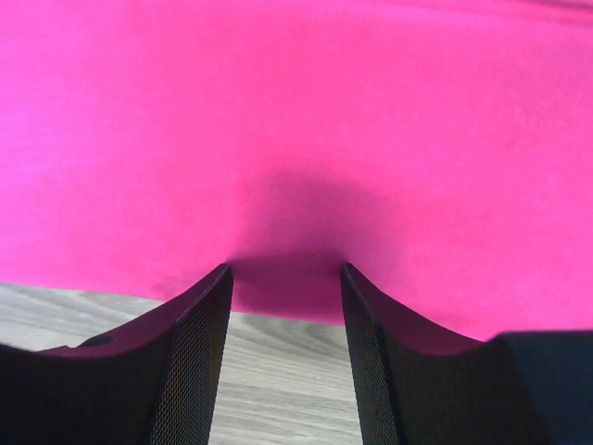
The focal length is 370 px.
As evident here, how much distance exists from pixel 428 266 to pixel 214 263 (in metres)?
0.091

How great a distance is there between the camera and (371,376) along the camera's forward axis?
0.089 metres

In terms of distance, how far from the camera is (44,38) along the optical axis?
12.9cm

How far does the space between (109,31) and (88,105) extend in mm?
28

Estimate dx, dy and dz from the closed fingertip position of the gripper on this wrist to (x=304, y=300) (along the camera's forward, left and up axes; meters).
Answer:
(0.014, -0.008, -0.014)

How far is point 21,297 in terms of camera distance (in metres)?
0.180

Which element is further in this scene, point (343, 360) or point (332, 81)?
point (343, 360)

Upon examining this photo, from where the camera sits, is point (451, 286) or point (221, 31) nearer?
point (221, 31)

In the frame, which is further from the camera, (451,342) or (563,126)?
(563,126)

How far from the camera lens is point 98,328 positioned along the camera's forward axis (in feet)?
0.600

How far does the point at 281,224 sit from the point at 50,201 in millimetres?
100

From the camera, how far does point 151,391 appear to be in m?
0.070

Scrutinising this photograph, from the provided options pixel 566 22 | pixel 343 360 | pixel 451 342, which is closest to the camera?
pixel 451 342

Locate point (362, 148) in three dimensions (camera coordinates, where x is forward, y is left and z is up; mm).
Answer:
(134, -23, 28)

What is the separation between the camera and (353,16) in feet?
0.383

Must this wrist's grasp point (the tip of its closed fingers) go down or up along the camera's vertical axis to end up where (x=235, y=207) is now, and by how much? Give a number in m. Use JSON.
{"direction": "up", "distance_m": 0.026}

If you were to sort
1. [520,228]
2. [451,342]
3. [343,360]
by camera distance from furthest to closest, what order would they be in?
[343,360] → [520,228] → [451,342]

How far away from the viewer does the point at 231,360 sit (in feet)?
0.598

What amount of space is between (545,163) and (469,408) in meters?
0.117

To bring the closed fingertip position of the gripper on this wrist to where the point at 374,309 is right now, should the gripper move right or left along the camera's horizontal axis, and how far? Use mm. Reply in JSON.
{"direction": "right", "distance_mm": 25}

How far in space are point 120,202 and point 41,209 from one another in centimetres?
3.8

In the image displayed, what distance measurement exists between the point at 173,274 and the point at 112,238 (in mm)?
31

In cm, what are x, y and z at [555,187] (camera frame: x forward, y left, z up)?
(13.2, -9.4, 1.4)

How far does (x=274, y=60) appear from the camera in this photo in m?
0.124

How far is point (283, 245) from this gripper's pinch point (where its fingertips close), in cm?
1.2

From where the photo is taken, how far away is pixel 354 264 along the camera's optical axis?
0.153 m

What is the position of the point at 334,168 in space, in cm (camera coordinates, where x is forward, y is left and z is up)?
(13.8, -1.4, 2.1)
